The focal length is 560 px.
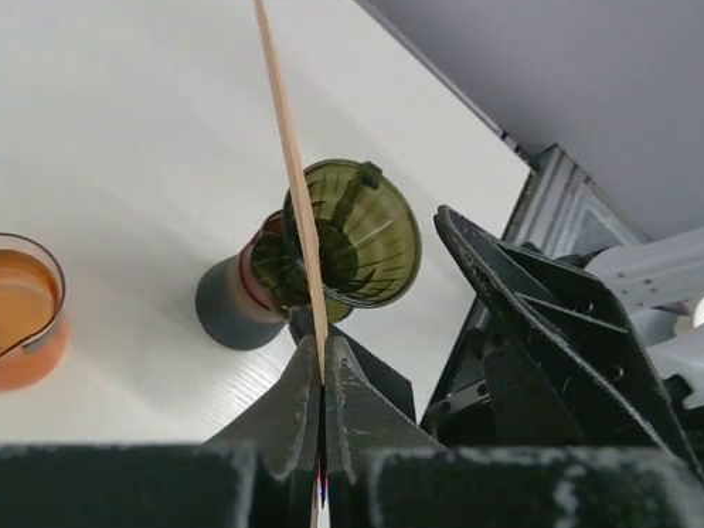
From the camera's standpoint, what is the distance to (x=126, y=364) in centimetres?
46.5

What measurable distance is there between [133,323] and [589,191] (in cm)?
72.1

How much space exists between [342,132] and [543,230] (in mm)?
332

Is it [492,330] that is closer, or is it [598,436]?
[598,436]

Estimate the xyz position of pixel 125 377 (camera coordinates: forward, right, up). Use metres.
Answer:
(0.461, -0.193, -0.097)

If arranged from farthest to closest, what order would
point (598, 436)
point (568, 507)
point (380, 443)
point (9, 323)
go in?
point (9, 323), point (598, 436), point (380, 443), point (568, 507)

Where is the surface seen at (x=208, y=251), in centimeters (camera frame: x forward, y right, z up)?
(53.7, -14.0, 1.2)

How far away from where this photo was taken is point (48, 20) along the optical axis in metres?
0.534

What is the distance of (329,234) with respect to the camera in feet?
1.417

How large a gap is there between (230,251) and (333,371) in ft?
1.481

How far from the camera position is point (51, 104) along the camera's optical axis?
50.8 cm

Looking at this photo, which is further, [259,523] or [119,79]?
[119,79]

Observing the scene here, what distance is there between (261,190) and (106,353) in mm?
232

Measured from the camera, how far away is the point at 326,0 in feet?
2.438

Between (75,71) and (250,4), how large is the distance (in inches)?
9.37

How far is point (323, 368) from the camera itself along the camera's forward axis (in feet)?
0.389

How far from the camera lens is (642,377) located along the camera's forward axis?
186 millimetres

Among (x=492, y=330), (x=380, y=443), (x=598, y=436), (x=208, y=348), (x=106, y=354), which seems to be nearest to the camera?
(x=380, y=443)

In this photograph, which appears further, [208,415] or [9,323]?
[208,415]

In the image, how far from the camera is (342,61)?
2.355 ft

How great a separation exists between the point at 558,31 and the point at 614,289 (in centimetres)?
39.8

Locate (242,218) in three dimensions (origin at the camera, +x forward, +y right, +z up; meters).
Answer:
(0.569, -0.113, 0.046)

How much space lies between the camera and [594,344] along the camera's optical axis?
0.199 m
